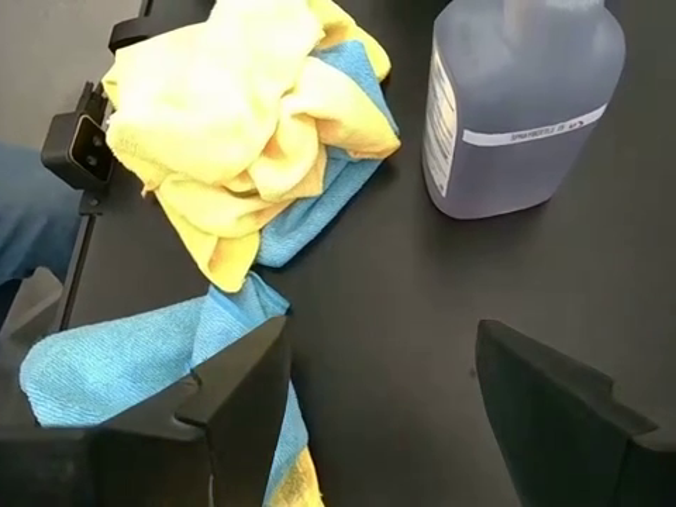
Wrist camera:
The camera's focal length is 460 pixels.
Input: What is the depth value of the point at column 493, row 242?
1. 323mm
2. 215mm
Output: 1
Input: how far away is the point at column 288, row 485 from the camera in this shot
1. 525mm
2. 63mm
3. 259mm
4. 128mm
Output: 3
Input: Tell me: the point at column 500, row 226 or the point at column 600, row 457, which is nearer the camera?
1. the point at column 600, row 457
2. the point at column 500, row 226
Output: 1
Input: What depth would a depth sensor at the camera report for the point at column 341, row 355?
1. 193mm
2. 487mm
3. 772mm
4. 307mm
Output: 4
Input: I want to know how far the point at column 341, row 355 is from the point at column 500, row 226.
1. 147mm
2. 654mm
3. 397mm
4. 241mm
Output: 1
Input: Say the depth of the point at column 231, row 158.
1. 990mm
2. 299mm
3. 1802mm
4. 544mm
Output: 2
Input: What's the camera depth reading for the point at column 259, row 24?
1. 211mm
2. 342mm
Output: 2
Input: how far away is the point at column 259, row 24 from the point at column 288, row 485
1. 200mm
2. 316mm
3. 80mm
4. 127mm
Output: 2
